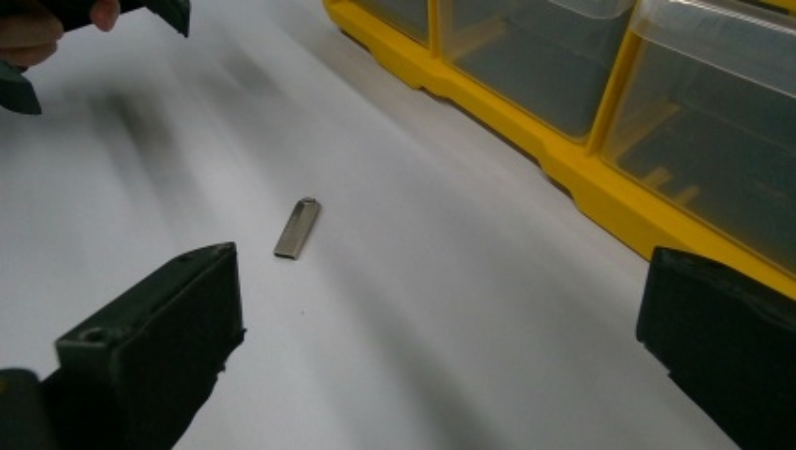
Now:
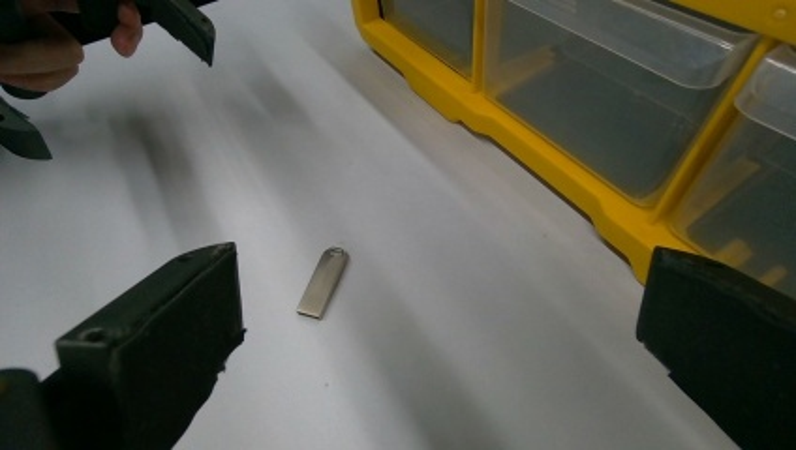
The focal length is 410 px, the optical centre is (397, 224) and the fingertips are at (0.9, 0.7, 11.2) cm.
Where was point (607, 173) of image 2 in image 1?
[548, 117]
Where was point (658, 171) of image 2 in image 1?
[590, 111]
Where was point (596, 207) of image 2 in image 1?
[540, 148]
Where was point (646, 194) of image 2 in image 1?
[584, 132]
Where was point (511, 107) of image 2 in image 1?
[466, 70]
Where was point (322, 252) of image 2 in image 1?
[296, 202]
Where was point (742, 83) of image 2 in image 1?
[637, 10]
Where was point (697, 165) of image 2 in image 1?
[615, 97]
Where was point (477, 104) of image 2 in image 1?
[436, 68]
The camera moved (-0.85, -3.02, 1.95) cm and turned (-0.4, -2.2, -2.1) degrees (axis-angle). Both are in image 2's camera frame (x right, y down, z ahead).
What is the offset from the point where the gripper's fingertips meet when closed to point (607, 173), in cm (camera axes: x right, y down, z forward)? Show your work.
In image 1: (548, 117)
Lens distortion: small
Corrected for the turn = (548, 117) rotated by (0.4, 2.2, 2.1) degrees = (570, 118)
Shift in y = 118 - 173 = -55 px
Pixels from centre = 118 - 224 = -106 px
Depth = (focal length * move down - pixels from centre * move ahead) / shift = (410 * (-3.02) - (-106) * 1.95) / (-55) = (-1238.2 - (-206.7)) / (-55) = -1031.5 / (-55) = 18.8 cm
Right of the camera = (x - centre x) * depth / focal length = (607 - 397) * 18.8 / 410 = 9.6 cm
Down from the camera = (y - centre y) * depth / focal length = (173 - 224) * 18.8 / 410 = -2.3 cm
Offset = (right, down, depth) - fingertips = (9.6, -2.3, 18.8) - (0.9, 0.7, 11.2) = (8.7, -3.0, 7.6) cm
If I closed now, would that point be between the fingertips? no
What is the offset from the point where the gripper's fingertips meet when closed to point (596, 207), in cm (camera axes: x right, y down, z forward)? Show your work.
In image 1: (540, 148)
Lens distortion: small
Corrected for the turn = (540, 148) rotated by (0.4, 2.2, 2.1) degrees = (561, 150)
Shift in y = 150 - 207 = -57 px
Pixels from centre = 150 - 224 = -74 px
Depth = (focal length * move down - pixels from centre * move ahead) / shift = (410 * (-3.02) - (-74) * 1.95) / (-57) = (-1238.2 - (-144.3)) / (-57) = -1093.9 / (-57) = 19.2 cm
Right of the camera = (x - centre x) * depth / focal length = (596 - 397) * 19.2 / 410 = 9.3 cm
Down from the camera = (y - centre y) * depth / focal length = (207 - 224) * 19.2 / 410 = -0.8 cm
Offset = (right, down, depth) - fingertips = (9.3, -0.8, 19.2) - (0.9, 0.7, 11.2) = (8.4, -1.5, 8.0) cm
If I closed now, would that point be between the fingertips? no
